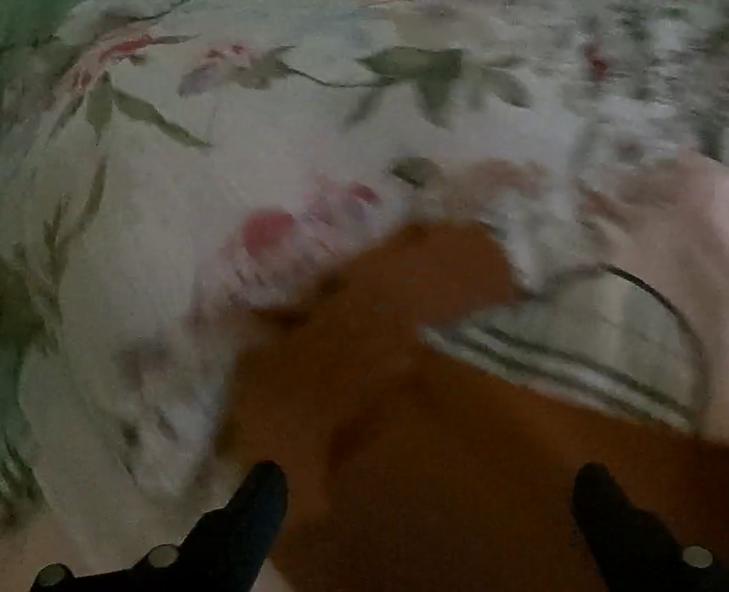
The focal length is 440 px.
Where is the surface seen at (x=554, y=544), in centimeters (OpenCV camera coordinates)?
(7.7, 10.3, 14.8)

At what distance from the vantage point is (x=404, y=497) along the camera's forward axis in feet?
0.577

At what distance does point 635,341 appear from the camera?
0.194 m

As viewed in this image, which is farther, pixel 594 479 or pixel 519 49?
pixel 519 49

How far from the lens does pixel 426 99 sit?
208mm

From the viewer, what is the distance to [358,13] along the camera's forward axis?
0.203 metres

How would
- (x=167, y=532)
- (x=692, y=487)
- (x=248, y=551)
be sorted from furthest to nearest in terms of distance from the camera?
1. (x=167, y=532)
2. (x=692, y=487)
3. (x=248, y=551)

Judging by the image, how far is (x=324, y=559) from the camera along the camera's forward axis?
0.168 metres

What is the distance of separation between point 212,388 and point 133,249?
0.073 metres

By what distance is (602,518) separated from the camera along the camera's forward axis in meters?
0.075

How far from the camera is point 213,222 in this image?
0.596 ft

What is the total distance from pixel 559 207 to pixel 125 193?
0.784 ft

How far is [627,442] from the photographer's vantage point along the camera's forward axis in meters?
0.168

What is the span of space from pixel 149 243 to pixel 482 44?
0.207 metres

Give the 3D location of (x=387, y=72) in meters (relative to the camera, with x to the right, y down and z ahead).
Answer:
(0.008, -0.114, 0.202)

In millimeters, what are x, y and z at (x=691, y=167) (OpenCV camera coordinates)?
(223, -100, 234)

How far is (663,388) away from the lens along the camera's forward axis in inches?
7.01

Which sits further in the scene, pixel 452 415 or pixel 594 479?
pixel 452 415

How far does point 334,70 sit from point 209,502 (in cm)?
22.1

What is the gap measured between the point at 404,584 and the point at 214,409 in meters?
0.117

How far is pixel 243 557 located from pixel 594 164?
0.953 feet

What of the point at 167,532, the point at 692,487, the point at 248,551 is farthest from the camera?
the point at 167,532
